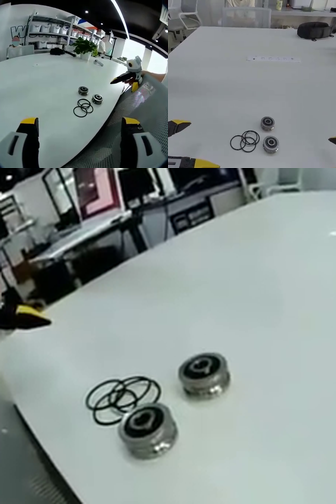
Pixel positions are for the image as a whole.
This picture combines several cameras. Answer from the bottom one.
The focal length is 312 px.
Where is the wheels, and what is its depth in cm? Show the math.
Position in the image: (147, 431)
Edge pixels: (124, 444), (174, 419)
Size in pixels = sqrt((174 - 124)**2 + (444 - 419)**2) = 56 px
Actual size ~ 3.9 cm
Depth = focal length * actual size / size in pixels = 312 * 3.9 / 56 = 21.7 cm
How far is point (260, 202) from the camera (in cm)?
98.2
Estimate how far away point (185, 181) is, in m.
2.924
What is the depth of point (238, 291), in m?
0.393
